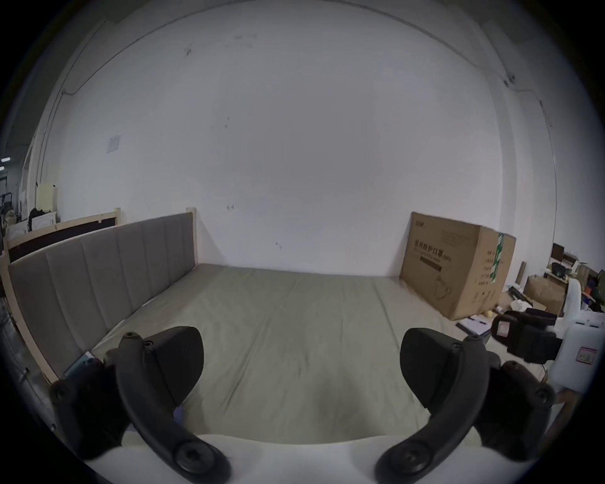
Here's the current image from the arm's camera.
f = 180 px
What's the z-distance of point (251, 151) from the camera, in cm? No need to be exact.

around 101 cm

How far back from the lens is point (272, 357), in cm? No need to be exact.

around 47 cm

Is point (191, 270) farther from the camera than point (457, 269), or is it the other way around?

point (191, 270)

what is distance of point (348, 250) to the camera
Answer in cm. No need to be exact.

around 119 cm

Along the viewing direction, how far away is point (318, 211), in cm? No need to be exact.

around 112 cm

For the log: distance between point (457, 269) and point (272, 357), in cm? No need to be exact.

around 93 cm

